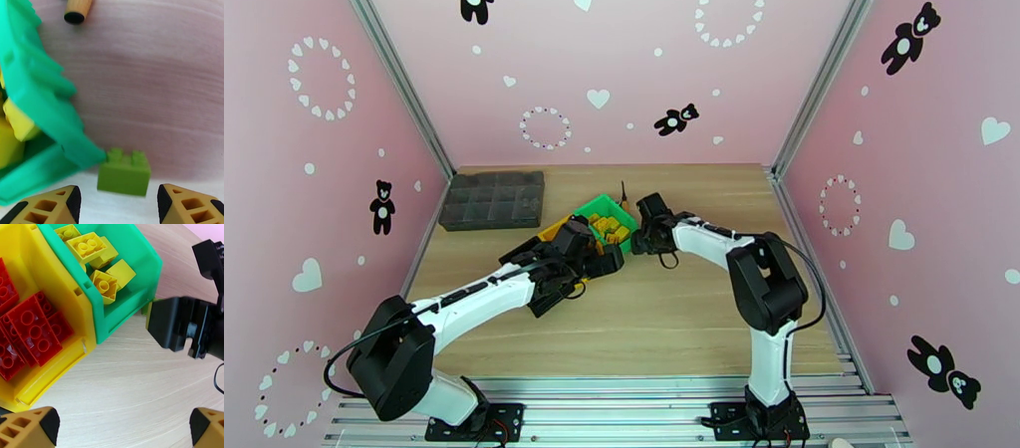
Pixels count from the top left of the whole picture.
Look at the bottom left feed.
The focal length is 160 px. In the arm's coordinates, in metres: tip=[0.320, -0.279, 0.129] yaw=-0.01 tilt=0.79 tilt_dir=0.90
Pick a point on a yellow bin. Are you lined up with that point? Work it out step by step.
Yellow bin: pixel (81, 325)
Spot straight below the gripper: (75, 387)
Gap right in the picture ≈ -0.011 m (measured parallel to the ground, though from here the point appears right of the landing spot)
Gap up in the picture ≈ 0.068 m
Picture right, in the arm's axes = (cos(yaw), sin(yaw)) = (cos(-0.01), sin(-0.01)) = (1.000, -0.010)
Picture up, in the arm's axes = (-sin(yaw), cos(yaw)) = (0.010, 1.000)
Move = gap right * picture right + gap up * picture up = -0.011 * (1.000, -0.010) + 0.068 * (0.010, 1.000) = (-0.010, 0.068) m
Target = tip + move = (0.320, -0.279) + (-0.010, 0.068) = (0.310, -0.211) m
Distance to move = sqrt((-0.010)^2 + 0.068^2) = 0.069 m
Lined up (within 0.02 m)? 0.069 >= 0.02, so no
